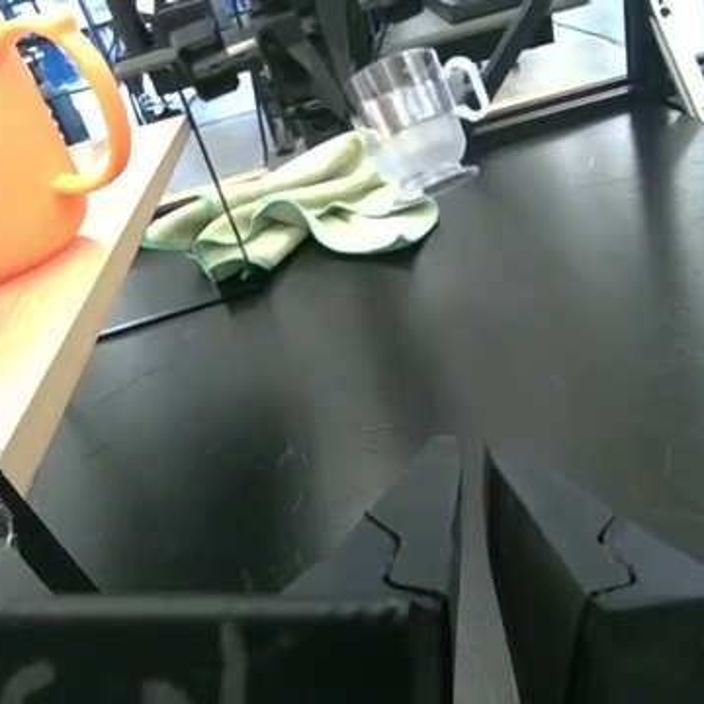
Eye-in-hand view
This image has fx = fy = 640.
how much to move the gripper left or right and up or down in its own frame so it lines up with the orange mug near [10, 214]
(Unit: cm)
15.4 cm to the left / 2.7 cm up
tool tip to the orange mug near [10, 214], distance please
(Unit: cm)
20.3 cm
